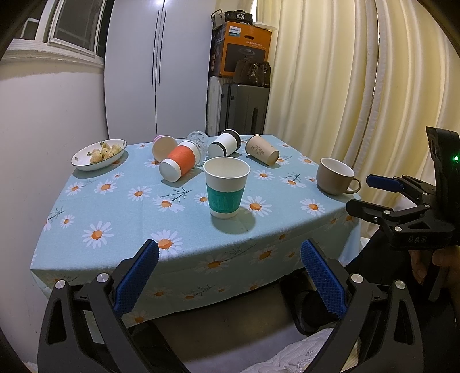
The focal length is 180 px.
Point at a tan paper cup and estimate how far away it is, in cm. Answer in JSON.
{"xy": [259, 148], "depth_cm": 49.3}
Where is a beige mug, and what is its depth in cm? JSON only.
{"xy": [334, 176], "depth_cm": 37.0}
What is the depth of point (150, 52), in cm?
109.2
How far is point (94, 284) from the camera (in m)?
0.056
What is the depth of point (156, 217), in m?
0.296
